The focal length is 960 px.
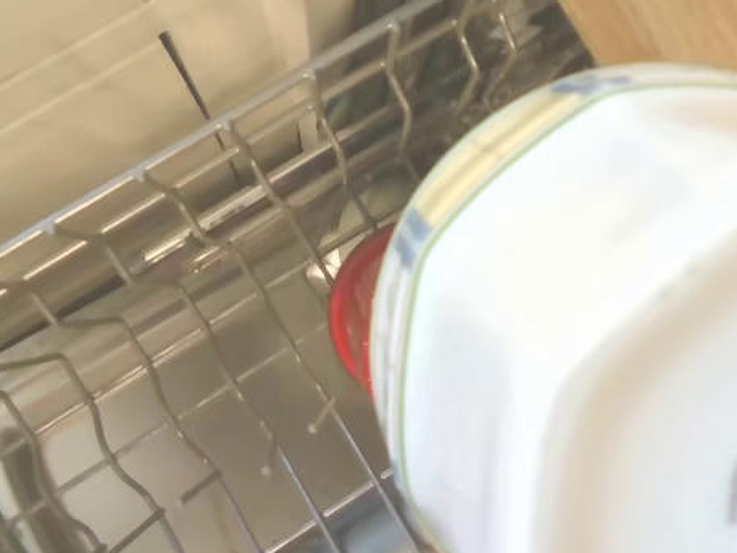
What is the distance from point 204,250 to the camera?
47.2 cm

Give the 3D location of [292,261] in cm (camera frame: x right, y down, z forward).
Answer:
(-3.8, -0.7, 48.0)

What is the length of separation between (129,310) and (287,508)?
4.84 inches

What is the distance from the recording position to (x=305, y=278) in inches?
18.72

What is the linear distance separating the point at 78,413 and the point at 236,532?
0.317 feet

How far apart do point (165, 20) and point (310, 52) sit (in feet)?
0.32

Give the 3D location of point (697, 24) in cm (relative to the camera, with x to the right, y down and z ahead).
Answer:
(6.5, -5.0, 18.7)

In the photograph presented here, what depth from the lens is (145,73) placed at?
0.46 metres

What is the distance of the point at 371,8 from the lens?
18.41 inches

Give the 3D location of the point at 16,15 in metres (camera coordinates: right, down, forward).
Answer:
(-0.125, -0.093, 0.350)

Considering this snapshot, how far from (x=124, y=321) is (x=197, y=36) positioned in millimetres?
142

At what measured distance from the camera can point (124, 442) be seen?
1.562ft

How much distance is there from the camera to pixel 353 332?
0.41m

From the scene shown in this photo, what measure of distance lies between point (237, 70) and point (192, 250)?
4.40 inches

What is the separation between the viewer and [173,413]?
0.47m

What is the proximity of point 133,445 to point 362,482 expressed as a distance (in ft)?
0.37

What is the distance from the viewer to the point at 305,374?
1.533 feet

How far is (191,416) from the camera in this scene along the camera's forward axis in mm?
472
